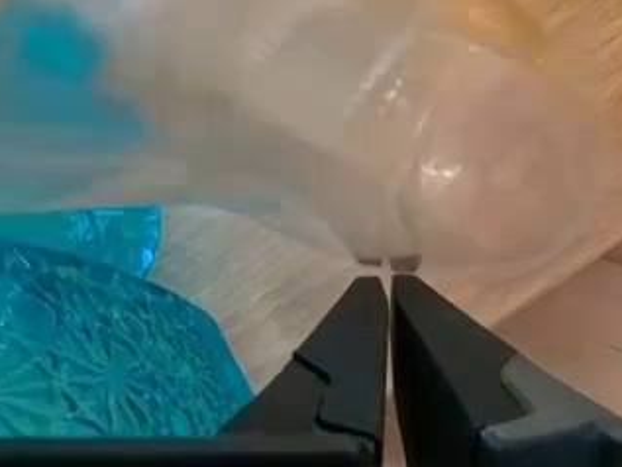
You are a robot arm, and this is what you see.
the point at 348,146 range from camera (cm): 15.6
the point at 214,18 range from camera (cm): 16.0
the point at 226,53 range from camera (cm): 15.8
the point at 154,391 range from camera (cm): 13.4
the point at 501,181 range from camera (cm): 14.8
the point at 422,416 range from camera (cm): 8.0
